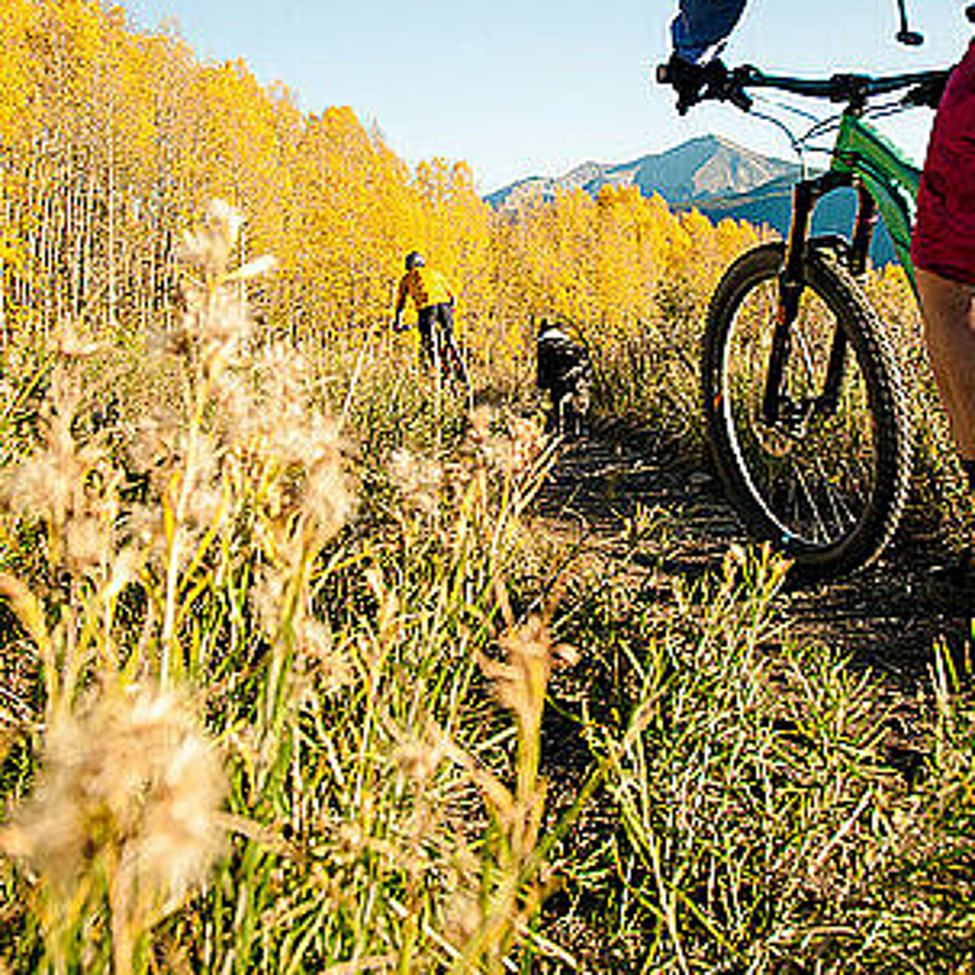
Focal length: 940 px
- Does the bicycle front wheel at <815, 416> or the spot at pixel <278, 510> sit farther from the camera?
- the bicycle front wheel at <815, 416>
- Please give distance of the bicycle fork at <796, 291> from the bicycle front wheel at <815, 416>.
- 0.25 m
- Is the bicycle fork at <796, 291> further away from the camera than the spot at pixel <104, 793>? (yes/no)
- yes
